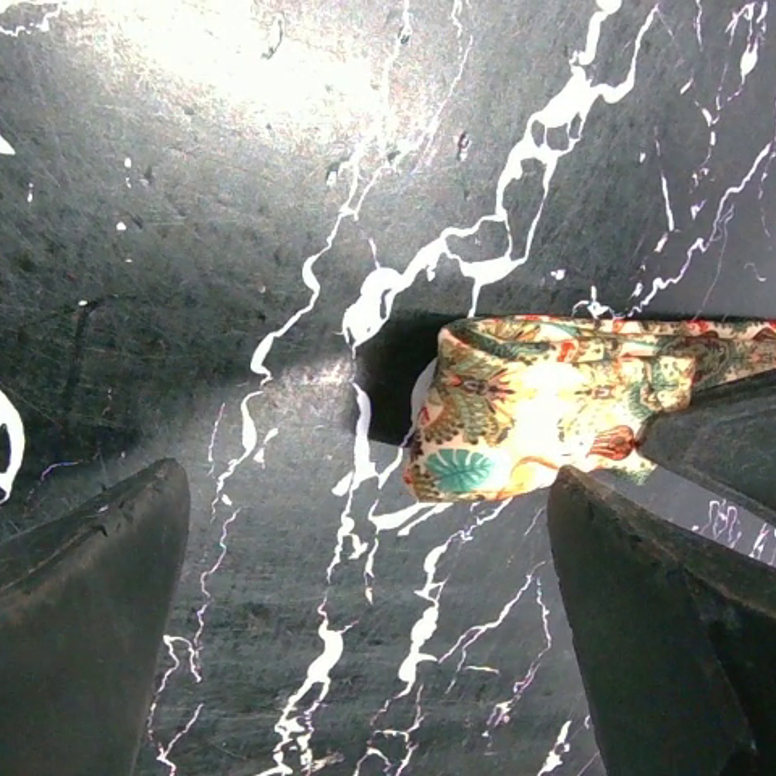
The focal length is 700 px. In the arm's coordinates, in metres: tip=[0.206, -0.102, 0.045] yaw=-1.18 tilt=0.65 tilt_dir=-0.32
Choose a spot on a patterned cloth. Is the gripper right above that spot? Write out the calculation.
Patterned cloth: at (548, 388)
Where the gripper would land: (309, 419)
Offset right in the picture ~ 0.047 m
Offset up in the picture ~ 0.013 m
Picture right, in the arm's axes = (cos(yaw), sin(yaw)) = (cos(-1.18), sin(-1.18)) = (0.381, -0.925)
Picture up, in the arm's axes = (-sin(yaw), cos(yaw)) = (0.925, 0.381)
Move = offset right * picture right + offset up * picture up = 0.047 * (0.381, -0.925) + 0.013 * (0.925, 0.381) = (0.030, -0.039) m
Goal = tip + move = (0.206, -0.102) + (0.030, -0.039) = (0.236, -0.141) m
Length of the move = sqrt(0.030**2 + (-0.039)**2) = 0.049 m
Lined up (within 0.02 m)? 0.049 >= 0.02, so no
